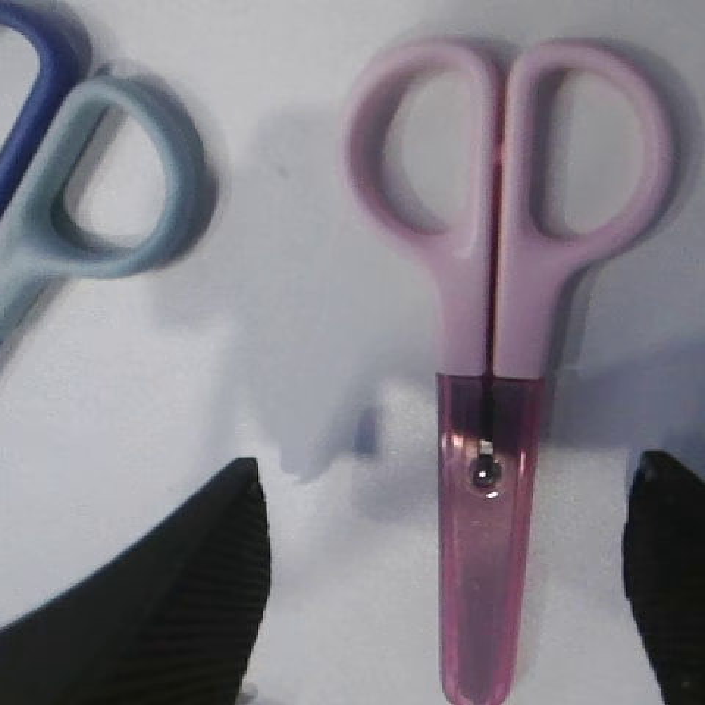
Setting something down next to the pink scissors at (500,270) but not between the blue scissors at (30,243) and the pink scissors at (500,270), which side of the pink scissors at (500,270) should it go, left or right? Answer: right
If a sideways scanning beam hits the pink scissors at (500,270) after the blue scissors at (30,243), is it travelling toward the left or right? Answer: right
